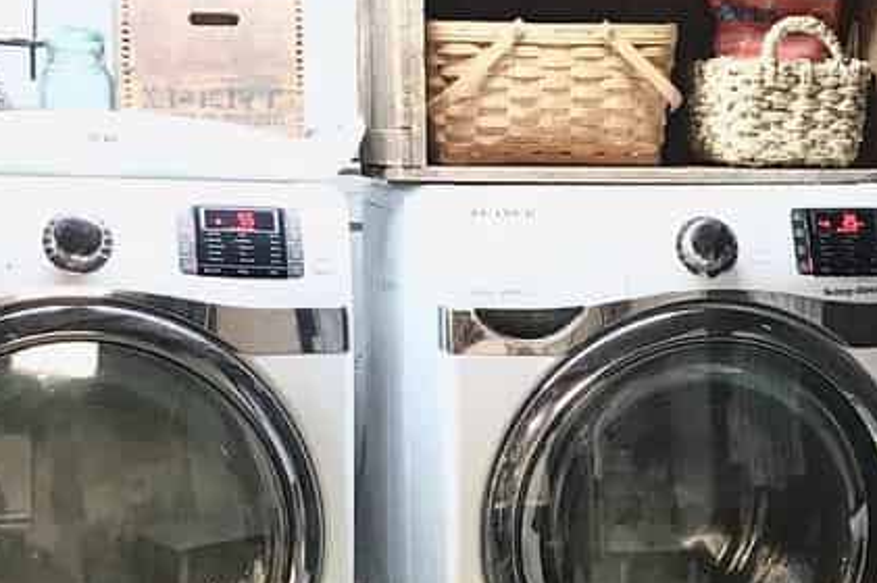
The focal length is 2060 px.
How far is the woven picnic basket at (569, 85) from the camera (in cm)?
316.4
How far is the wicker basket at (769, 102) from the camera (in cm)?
324.8
